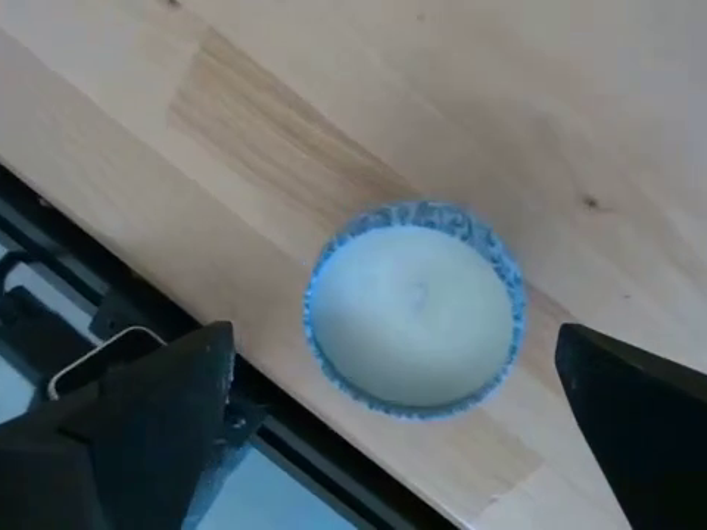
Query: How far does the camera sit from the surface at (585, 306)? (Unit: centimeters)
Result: 15.1
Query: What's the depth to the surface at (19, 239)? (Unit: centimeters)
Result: 19.4
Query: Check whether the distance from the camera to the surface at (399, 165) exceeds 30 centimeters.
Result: No
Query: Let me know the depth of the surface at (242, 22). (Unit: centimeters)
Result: 14.9
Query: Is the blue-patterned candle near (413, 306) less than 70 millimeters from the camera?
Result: No
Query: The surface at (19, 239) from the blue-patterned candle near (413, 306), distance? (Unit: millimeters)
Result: 165
